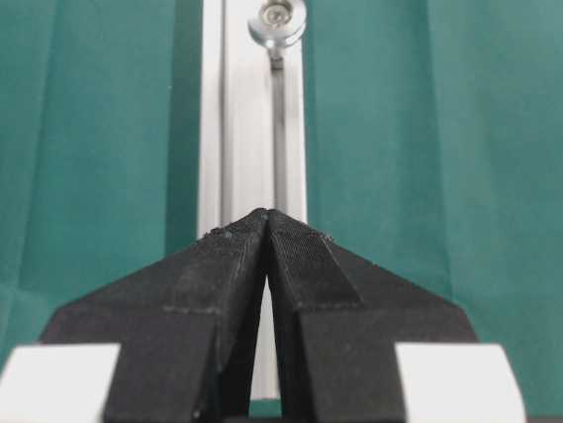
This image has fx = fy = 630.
The distance of the shaft at column 277, row 18 from the rail at column 249, row 116 is about 51 millimetres.
From where the picture was taken, the spot at pixel column 285, row 86 is about 332 millimetres away.
The estimated distance from the spot at pixel column 285, row 86 to the spot at pixel column 300, row 73 is 12 millimetres.
The z-distance from the camera to the rail at column 249, row 116 is 326 millimetres.
From the viewpoint of this photo, the spot at pixel column 534, row 356 is 301 millimetres away.
The range from the camera to the spot at pixel column 528, row 320 is 306 millimetres.
A string stretched from the spot at pixel column 534, row 356 to the spot at pixel column 528, row 320 would measure 17 millimetres.
